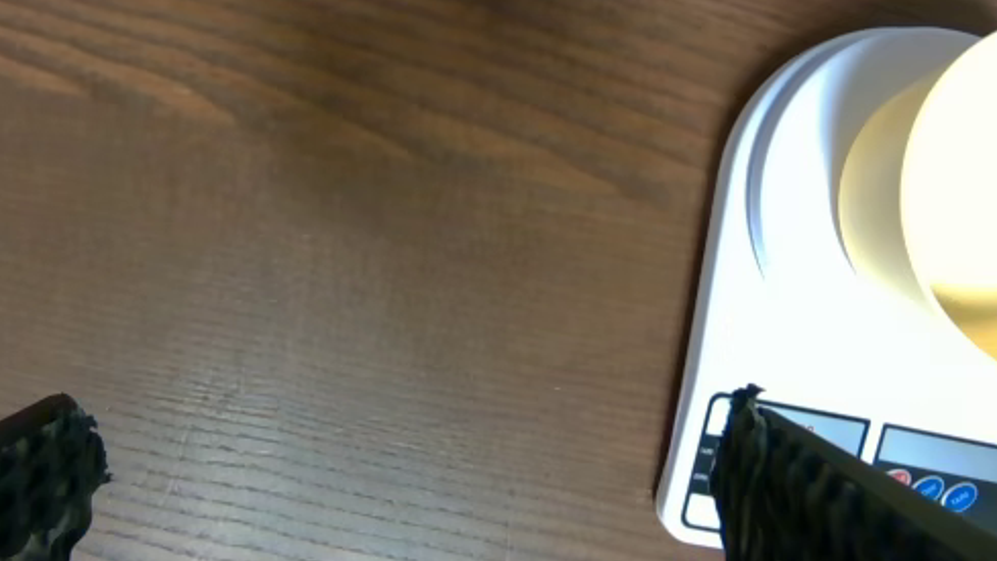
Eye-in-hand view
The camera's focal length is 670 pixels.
the white scale at (863,370) lateral side - right
the white scale at (863,370) depth estimate - 0.259 metres
